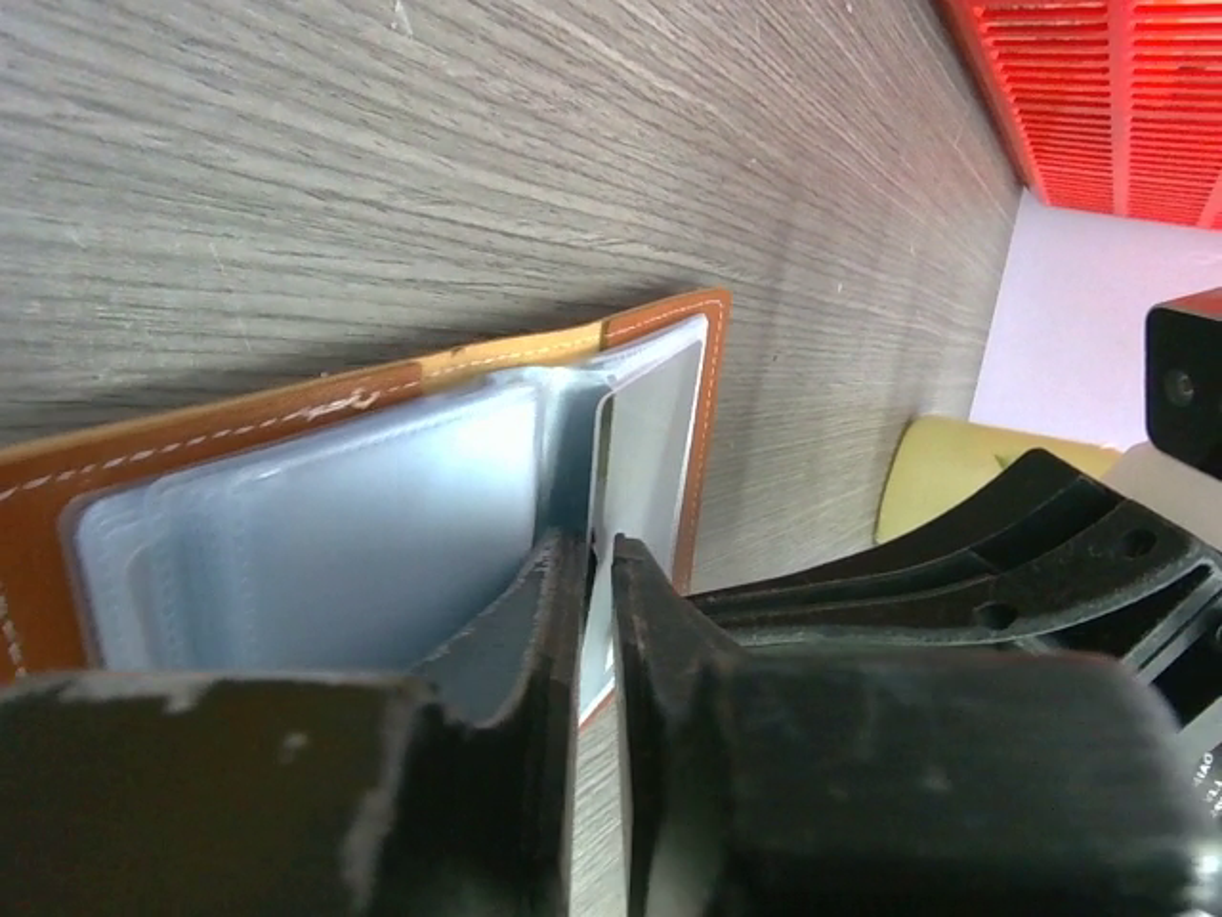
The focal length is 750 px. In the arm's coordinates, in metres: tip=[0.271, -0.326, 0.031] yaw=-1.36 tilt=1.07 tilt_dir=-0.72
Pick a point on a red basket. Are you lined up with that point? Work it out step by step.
Red basket: at (1100, 86)
Going straight down, the gripper lands at: (530, 534)
Error right in the picture ≈ 0.301 m
Error up in the picture ≈ 0.117 m
Picture right, in the arm's axes = (cos(yaw), sin(yaw)) = (cos(-1.36), sin(-1.36)) = (0.209, -0.978)
Picture up, in the arm's axes = (-sin(yaw), cos(yaw)) = (0.978, 0.209)
Move = error right * picture right + error up * picture up = 0.301 * (0.209, -0.978) + 0.117 * (0.978, 0.209) = (0.177, -0.270) m
New position = tip + move = (0.271, -0.326) + (0.177, -0.270) = (0.448, -0.596) m
Distance to move = sqrt(0.177^2 + (-0.270)^2) = 0.323 m
Lined up (within 0.02 m)? 0.323 >= 0.02, so no
